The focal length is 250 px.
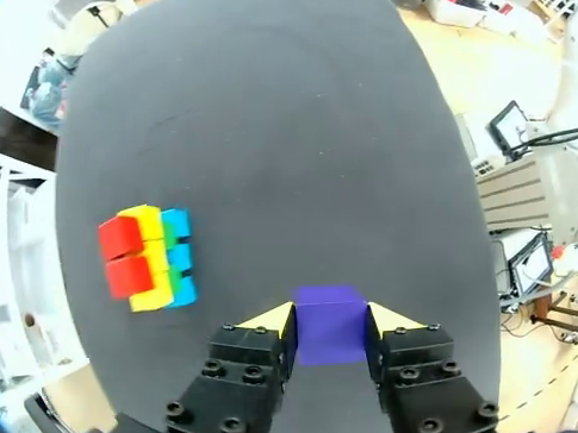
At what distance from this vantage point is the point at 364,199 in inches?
10.54

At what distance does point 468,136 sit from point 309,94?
73.2 centimetres

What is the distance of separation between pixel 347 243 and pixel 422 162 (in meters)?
0.134

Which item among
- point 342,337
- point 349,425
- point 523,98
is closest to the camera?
point 342,337

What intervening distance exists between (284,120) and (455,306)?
1.022ft

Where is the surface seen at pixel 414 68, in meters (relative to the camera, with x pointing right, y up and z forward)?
(0.168, 0.212, 0.277)

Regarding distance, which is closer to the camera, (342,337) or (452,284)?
(342,337)

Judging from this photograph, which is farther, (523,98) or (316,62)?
(523,98)

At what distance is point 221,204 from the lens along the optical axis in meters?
0.284

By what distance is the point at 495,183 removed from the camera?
465 mm

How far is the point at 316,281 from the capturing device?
0.266 m

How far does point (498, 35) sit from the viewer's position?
38.93 inches

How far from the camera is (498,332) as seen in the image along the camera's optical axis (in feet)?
0.758

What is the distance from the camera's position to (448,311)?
245 millimetres

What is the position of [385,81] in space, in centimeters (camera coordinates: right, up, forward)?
(12.1, 18.0, 27.8)

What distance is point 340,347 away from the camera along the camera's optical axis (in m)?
0.096

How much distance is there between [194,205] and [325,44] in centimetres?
27.8

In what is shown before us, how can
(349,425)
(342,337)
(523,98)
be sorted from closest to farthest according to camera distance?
(342,337), (349,425), (523,98)

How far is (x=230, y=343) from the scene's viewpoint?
0.077 m

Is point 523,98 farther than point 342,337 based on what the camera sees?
Yes

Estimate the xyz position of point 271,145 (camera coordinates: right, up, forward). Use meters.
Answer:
(-0.022, 0.082, 0.283)

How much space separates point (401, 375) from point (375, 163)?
9.73 inches

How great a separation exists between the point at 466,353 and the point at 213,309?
1.085 feet
